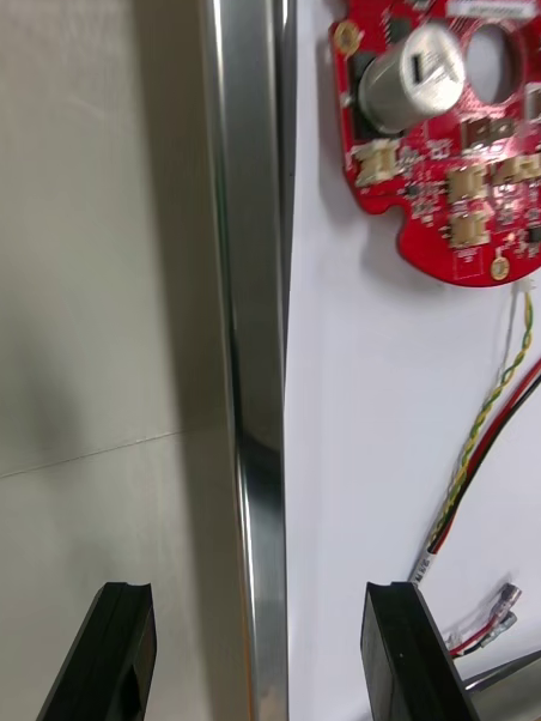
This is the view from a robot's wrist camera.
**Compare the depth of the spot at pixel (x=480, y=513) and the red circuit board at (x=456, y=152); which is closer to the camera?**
The red circuit board at (x=456, y=152).

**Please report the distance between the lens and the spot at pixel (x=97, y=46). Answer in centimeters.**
9.0 centimeters.

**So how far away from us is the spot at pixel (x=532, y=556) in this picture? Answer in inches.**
8.9 inches.

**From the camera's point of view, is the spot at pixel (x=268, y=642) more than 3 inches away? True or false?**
True.

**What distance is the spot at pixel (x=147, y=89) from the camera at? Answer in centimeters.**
9.6 centimeters.

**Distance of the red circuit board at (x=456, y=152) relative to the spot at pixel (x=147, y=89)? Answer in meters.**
0.074 meters.

